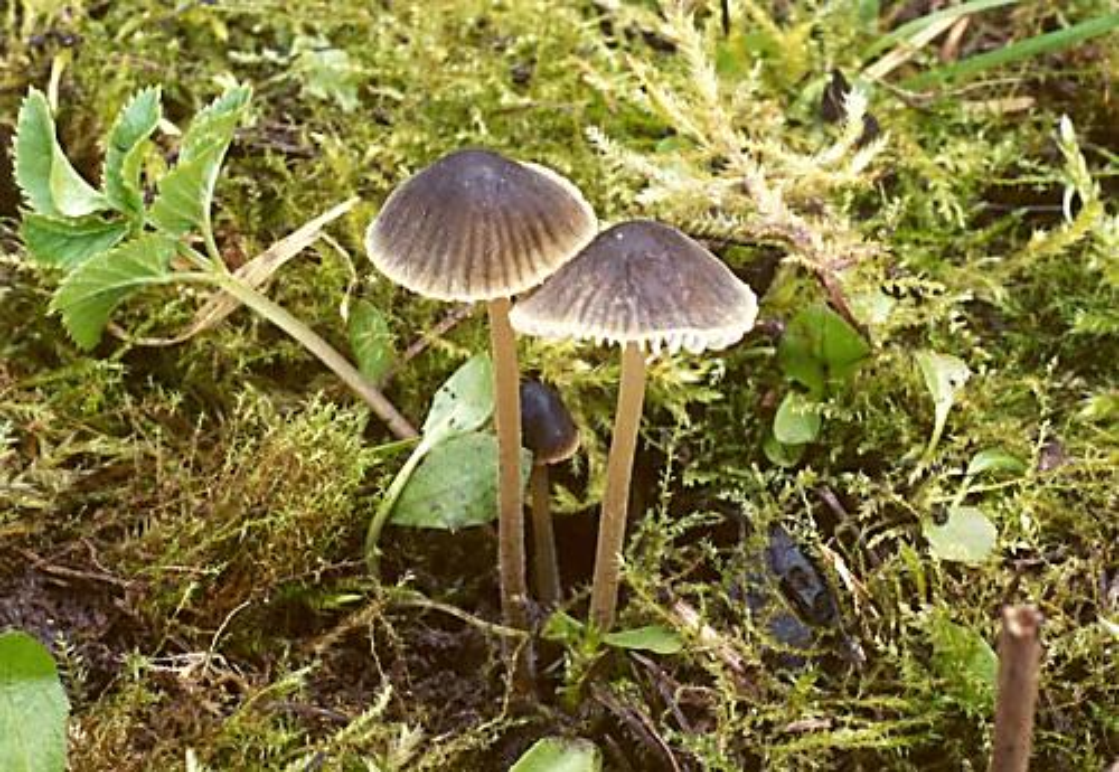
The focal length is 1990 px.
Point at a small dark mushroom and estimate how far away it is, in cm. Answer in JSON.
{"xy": [486, 262], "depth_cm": 20.9}
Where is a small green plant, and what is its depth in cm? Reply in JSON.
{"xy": [155, 229], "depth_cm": 25.6}
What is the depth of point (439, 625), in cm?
24.5
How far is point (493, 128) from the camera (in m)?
0.29
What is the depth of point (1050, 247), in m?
0.27
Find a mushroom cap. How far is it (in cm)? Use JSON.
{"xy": [641, 294], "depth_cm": 20.8}
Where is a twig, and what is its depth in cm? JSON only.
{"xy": [1017, 690], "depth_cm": 16.9}
